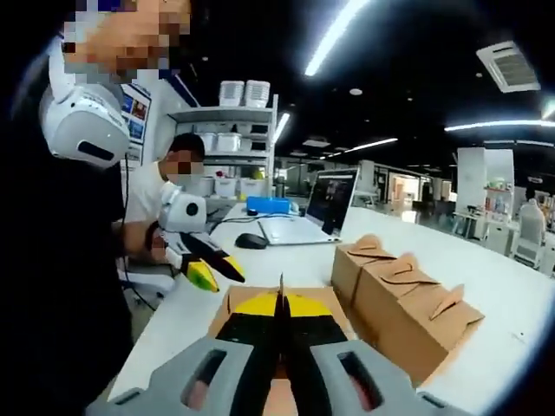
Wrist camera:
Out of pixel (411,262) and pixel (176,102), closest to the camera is pixel (411,262).
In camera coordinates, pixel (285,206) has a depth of 3.5ft.
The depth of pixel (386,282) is 0.6ft.
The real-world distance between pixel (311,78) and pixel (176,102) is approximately 7.1ft.
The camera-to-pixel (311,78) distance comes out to 7.8ft.
